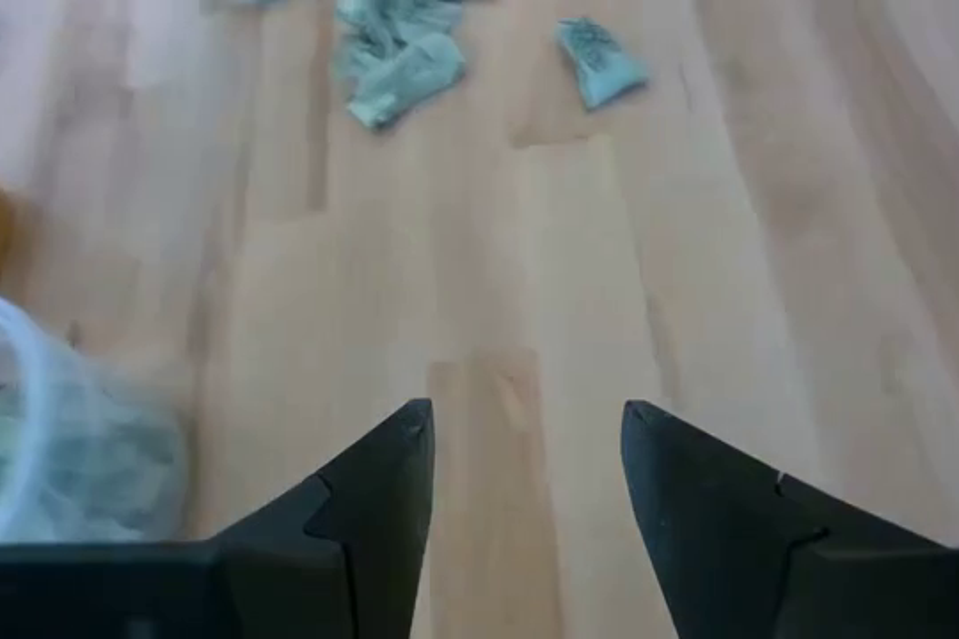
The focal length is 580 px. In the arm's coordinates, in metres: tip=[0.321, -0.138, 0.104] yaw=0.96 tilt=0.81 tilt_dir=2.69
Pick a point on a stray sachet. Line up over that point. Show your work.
Stray sachet: pixel (423, 71)
Going straight down, the gripper lands at: (555, 504)
Gap right in the image ~ -0.050 m
Gap up in the image ~ 0.197 m
Image right, in the arm's axes = (cos(yaw), sin(yaw)) = (cos(0.96), sin(0.96)) = (0.574, 0.819)
Image up, in the arm's axes = (-sin(yaw), cos(yaw)) = (-0.819, 0.574)
Move = gap right * image right + gap up * image up = -0.050 * (0.574, 0.819) + 0.197 * (-0.819, 0.574) = (-0.190, 0.072) m
Target = tip + move = (0.321, -0.138) + (-0.190, 0.072) = (0.131, -0.066) m
Distance to move = sqrt((-0.190)**2 + 0.072**2) = 0.203 m
Lined up before moving (within 0.02 m)? 0.203 >= 0.02, so no
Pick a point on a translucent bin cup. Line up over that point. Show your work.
Translucent bin cup: pixel (84, 437)
Going straight down, the gripper lands at: (555, 504)
Gap right in the image ~ -0.133 m
Gap up in the image ~ 0.013 m
Image right, in the arm's axes = (cos(yaw), sin(yaw)) = (cos(0.96), sin(0.96)) = (0.574, 0.819)
Image up, in the arm's axes = (-sin(yaw), cos(yaw)) = (-0.819, 0.574)
Move = gap right * image right + gap up * image up = -0.133 * (0.574, 0.819) + 0.013 * (-0.819, 0.574) = (-0.087, -0.101) m
Target = tip + move = (0.321, -0.138) + (-0.087, -0.101) = (0.234, -0.239) m
Distance to move = sqrt((-0.087)**2 + (-0.101)**2) = 0.133 m
Lined up before moving (within 0.02 m)? 0.133 >= 0.02, so no
